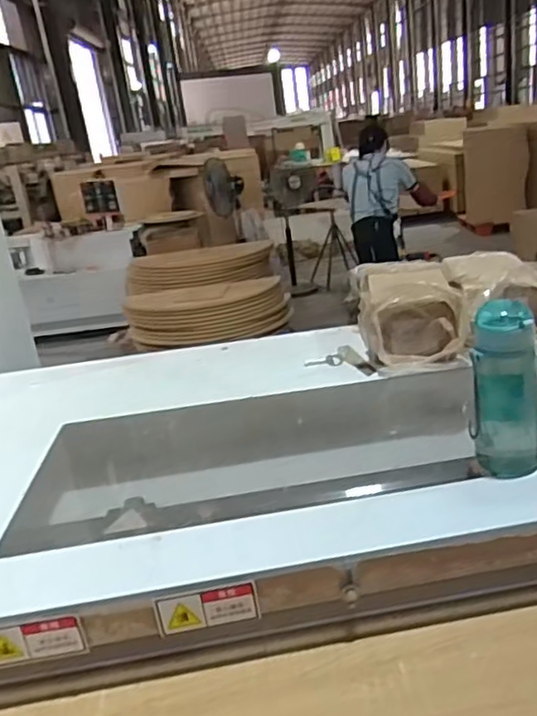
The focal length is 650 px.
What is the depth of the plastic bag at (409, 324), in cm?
118.9
